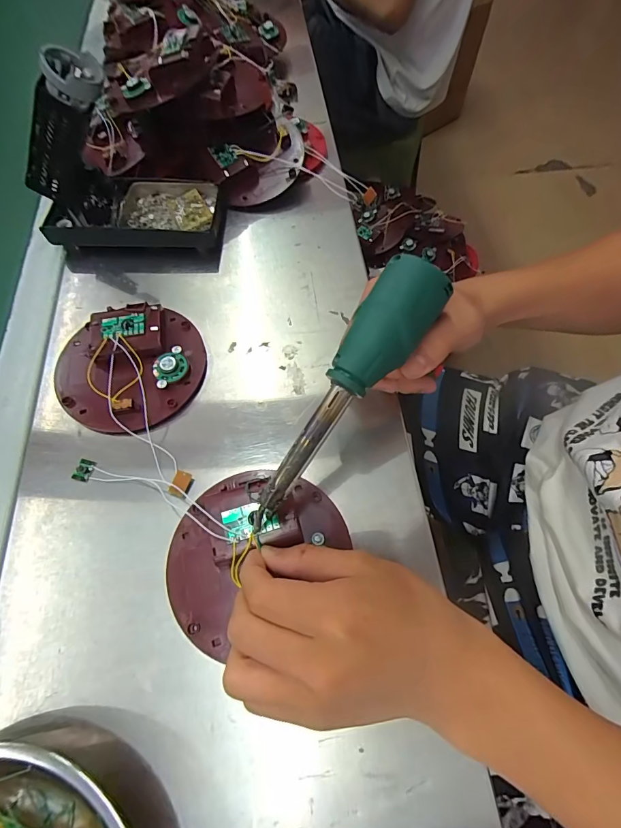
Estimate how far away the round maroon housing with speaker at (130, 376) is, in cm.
32.0
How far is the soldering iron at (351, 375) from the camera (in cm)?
23.9
